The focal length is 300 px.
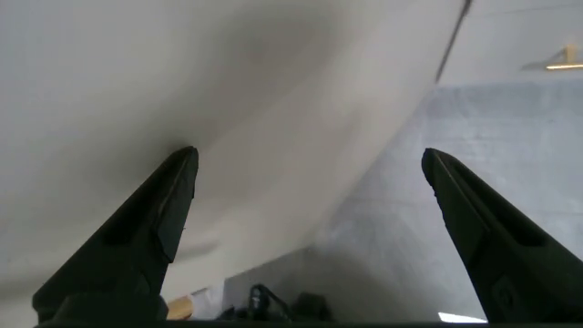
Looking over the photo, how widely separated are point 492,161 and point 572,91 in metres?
0.183

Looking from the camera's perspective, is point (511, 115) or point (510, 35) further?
point (511, 115)

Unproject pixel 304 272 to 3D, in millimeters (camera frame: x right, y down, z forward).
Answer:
(33, 252, 685)

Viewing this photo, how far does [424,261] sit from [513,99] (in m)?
0.366

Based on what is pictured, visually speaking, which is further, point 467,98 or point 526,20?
point 467,98

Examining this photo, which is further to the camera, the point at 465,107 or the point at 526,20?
the point at 465,107

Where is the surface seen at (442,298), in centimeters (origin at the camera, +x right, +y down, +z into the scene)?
(29.8, 26.5, 58.1)

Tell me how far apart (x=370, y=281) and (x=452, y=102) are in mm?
416

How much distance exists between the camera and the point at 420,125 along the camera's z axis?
0.642 meters

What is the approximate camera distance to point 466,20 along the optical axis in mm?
378

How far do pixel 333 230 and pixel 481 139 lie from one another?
36.2cm

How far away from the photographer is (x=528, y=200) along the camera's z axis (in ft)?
1.882

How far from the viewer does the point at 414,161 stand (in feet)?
2.099

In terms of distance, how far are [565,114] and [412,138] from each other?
27.3cm

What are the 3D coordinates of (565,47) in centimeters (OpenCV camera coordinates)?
(39.8, -16.7, 42.9)

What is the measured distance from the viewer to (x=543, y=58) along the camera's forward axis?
1.507ft

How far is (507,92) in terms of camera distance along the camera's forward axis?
58.7 cm

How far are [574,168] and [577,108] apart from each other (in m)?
0.111

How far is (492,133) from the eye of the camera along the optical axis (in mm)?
600

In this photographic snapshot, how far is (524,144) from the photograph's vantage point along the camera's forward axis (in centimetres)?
58.2

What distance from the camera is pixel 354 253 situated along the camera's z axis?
25.52 inches
